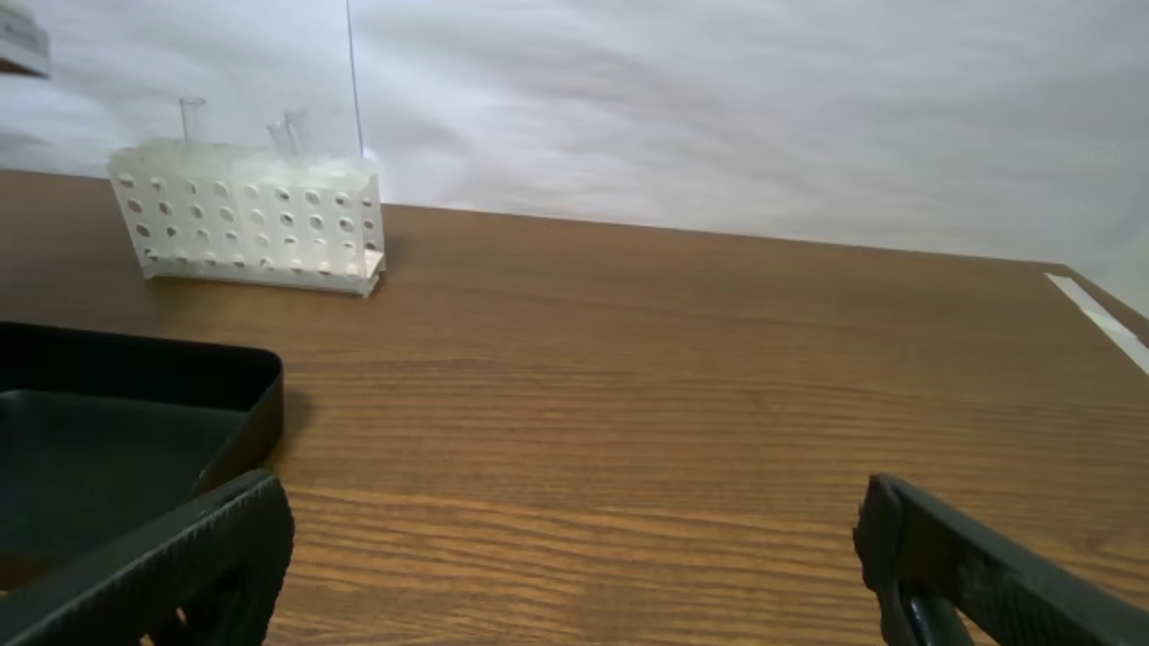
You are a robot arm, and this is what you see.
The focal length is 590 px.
Operator: Can I get the width of the white perforated rack? (Unit: millimeters)
Robot: 103
Operator: Before I go further, how long is the white perforated rack? (Unit: millimeters)
Robot: 185
Operator: At what distance from the camera does the white perforated rack appear? (Unit: millimeters)
Robot: 432
